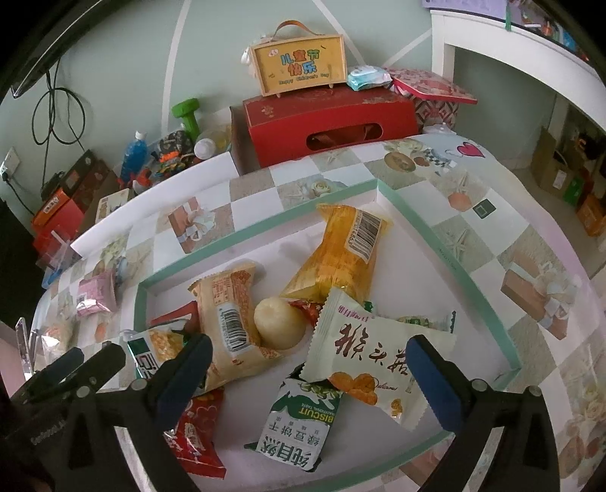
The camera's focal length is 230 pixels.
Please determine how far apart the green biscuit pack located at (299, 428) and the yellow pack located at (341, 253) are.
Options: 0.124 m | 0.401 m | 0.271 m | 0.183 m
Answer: 0.124 m
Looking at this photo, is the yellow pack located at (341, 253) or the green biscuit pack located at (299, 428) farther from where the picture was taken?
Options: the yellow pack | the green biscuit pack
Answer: the yellow pack
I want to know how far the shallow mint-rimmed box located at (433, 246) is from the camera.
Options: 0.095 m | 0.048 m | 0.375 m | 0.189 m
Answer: 0.189 m
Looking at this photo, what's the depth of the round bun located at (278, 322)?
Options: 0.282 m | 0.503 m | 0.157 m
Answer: 0.157 m
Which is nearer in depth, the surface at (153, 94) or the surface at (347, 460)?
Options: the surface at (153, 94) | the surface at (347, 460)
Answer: the surface at (347, 460)
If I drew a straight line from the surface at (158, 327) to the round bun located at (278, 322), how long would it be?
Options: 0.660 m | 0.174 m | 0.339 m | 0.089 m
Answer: 0.089 m
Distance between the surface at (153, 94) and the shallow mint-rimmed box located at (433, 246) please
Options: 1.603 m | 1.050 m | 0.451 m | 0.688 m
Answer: 0.688 m
